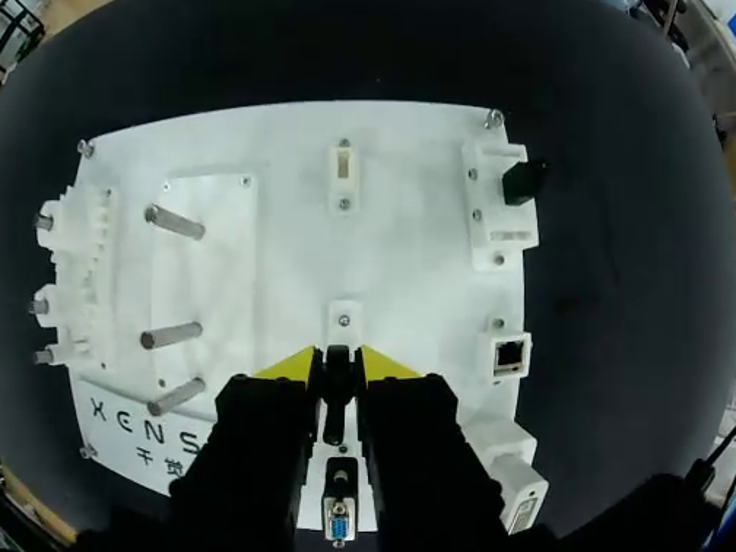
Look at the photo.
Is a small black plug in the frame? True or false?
True
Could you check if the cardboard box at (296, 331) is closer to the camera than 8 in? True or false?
Not in frame
